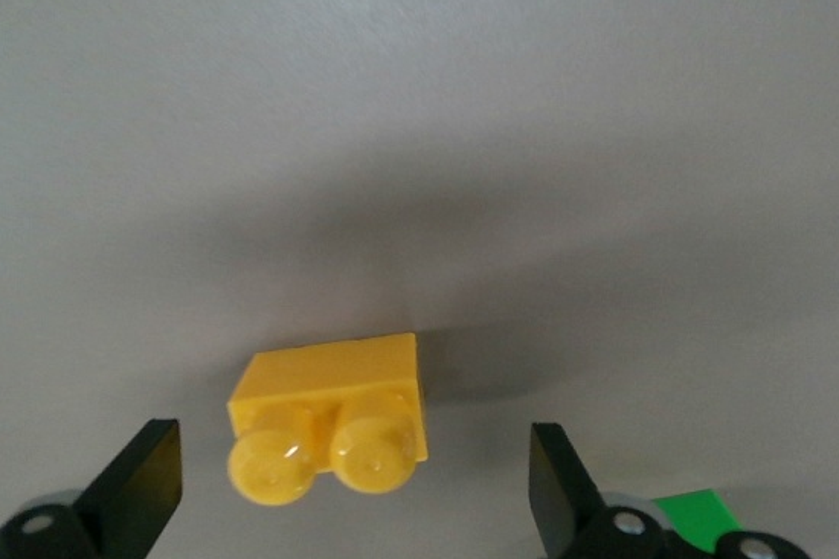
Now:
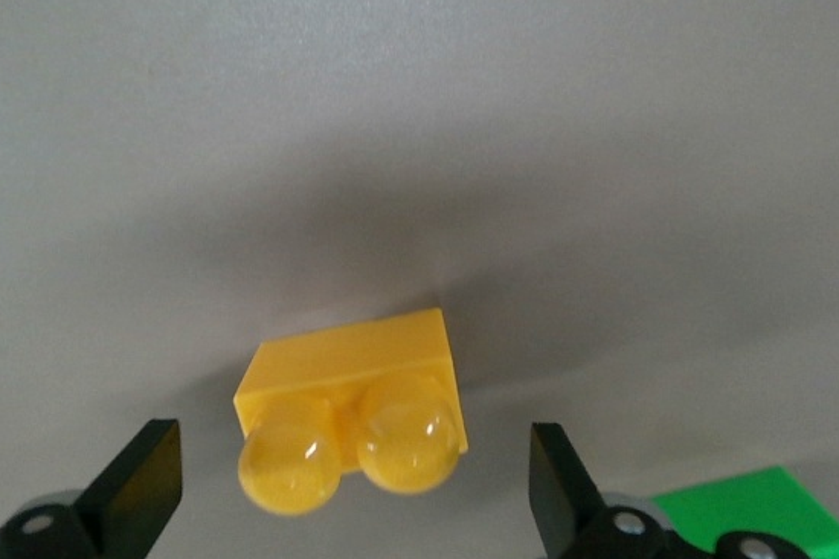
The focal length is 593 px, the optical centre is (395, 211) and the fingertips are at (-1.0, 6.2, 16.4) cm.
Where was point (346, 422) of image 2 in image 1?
[323, 429]
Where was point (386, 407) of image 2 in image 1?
[357, 419]
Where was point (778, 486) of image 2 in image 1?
[713, 507]
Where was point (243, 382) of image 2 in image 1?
[237, 390]
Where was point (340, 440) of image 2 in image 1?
[317, 444]
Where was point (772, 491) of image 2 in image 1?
[710, 510]
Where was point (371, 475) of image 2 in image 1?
[340, 476]
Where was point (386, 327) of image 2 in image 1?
[365, 347]
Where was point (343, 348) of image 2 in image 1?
[326, 364]
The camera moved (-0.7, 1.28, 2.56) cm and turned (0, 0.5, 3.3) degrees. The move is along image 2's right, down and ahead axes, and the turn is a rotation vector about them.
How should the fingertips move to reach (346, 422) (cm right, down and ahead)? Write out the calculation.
Same point in image 1: (323, 429)
Lens distortion: small
With the camera's turn undone = (323, 429) rotated by (0, -0.5, -3.3) degrees = (330, 433)
Parallax in x = 330 - 346 = -16 px
Pixels from centre = 330 - 395 = -65 px
Depth = (focal length * move right - pixels from centre * move ahead) / parallax = (593 * (-0.7) - (-65) * 2.56) / (-16) = (-415.1 - (-166.4)) / (-16) = -248.7 / (-16) = 15.5 cm
Right of the camera = (x - centre x) * depth / focal length = (346 - 395) * 15.5 / 593 = -1.3 cm
Down from the camera = (y - centre y) * depth / focal length = (422 - 211) * 15.5 / 593 = 5.5 cm
Offset = (right, down, depth) - fingertips = (-1.3, 5.5, 15.5) - (-1.0, 6.2, 16.4) = (-0.3, -0.7, -0.9) cm
Between the fingers? yes
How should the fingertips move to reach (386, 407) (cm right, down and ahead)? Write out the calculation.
Same point in image 1: (357, 419)
Lens distortion: small
With the camera's turn undone = (357, 419) rotated by (0, -0.5, -3.3) degrees = (364, 421)
Parallax in x = 364 - 386 = -22 px
Pixels from centre = 364 - 395 = -31 px
Depth = (focal length * move right - pixels from centre * move ahead) / parallax = (593 * (-0.7) - (-31) * 2.56) / (-22) = (-415.1 - (-79.36)) / (-22) = -335.74 / (-22) = 15.3 cm
Right of the camera = (x - centre x) * depth / focal length = (386 - 395) * 15.3 / 593 = -0.2 cm
Down from the camera = (y - centre y) * depth / focal length = (407 - 211) * 15.3 / 593 = 5.1 cm
Offset = (right, down, depth) - fingertips = (-0.2, 5.1, 15.3) - (-1.0, 6.2, 16.4) = (0.8, -1.1, -1.1) cm
Between the fingers? maybe
